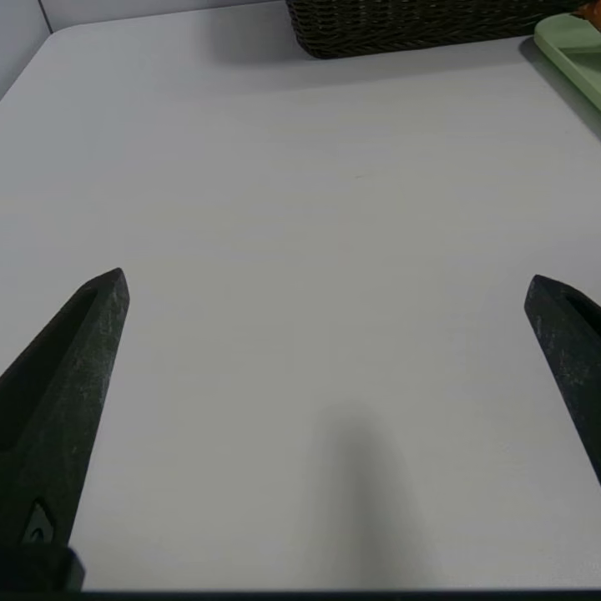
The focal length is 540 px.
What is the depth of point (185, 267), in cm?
27.4
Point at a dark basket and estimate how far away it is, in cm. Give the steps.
Pixel: (345, 27)
Edge pixels: (294, 29), (532, 29)
Apparent size = 532 - 294 = 238 px
True size: about 19.1 cm
Depth = focal length * true size / apparent size = 540 * 19.1 / 238 = 43.3 cm
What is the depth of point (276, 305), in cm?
24.8
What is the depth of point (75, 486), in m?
0.09
